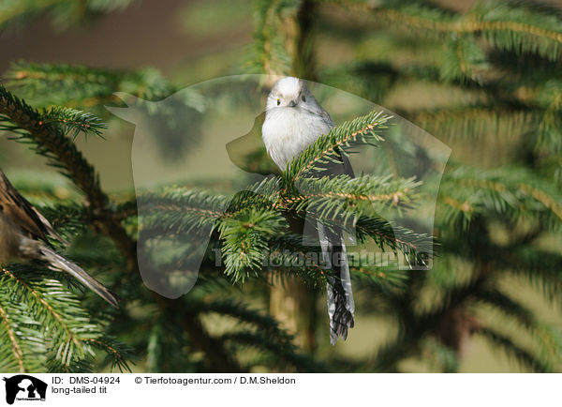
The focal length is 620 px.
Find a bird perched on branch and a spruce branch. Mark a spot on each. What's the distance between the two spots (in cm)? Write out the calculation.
Bird perched on branch: at (288, 144), depth ~ 31.5 cm
Spruce branch: at (336, 144), depth ~ 29.4 cm
Gap in the image plane ~ 2.3 cm
Depth gap = 31.5 - 29.4 = 2.1 cm
Total distance = sqrt(gap in the image plane**2 + depth gap**2) = sqrt(2.3**2 + 2.1**2) = 3.1 cm
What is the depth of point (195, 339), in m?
0.41
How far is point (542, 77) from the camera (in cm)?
44.9
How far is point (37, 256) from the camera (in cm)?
31.7
